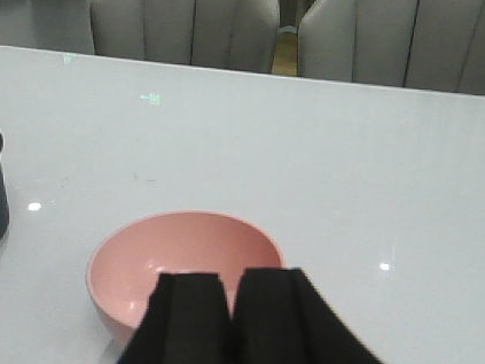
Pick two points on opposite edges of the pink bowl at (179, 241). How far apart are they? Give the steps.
Real size ~ 13.4 cm
Edge pixels: (92, 296), (265, 235)
Size in the image = sqrt((265 - 92)**2 + (296 - 235)**2) = 183 px
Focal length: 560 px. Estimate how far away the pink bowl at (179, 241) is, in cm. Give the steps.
Depth = focal length * real size / size in the image = 560 * 13.4 / 183 = 41.0 cm
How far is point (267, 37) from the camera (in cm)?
128.0
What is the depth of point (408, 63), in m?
1.28
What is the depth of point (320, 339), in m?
0.09
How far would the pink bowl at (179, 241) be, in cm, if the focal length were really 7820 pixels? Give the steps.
Depth = focal length * real size / size in the image = 7820 * 13.4 / 183 = 572.6 cm
